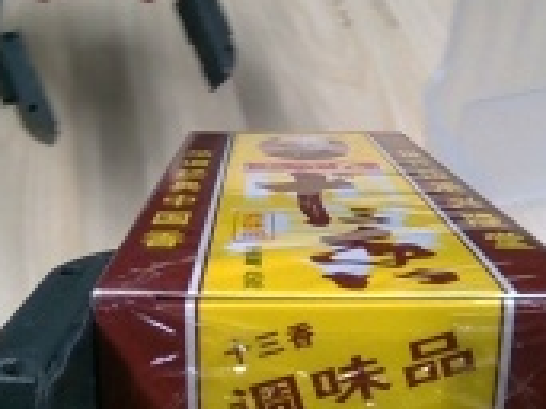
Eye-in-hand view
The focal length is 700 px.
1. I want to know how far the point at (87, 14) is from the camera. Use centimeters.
42.4
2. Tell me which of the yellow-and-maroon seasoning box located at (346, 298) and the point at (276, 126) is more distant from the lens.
point at (276, 126)
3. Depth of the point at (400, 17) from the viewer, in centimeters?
41.5
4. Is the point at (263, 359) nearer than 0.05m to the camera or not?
No
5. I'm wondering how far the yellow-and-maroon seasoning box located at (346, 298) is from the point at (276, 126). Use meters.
0.279
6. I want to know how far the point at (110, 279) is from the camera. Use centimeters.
7.9
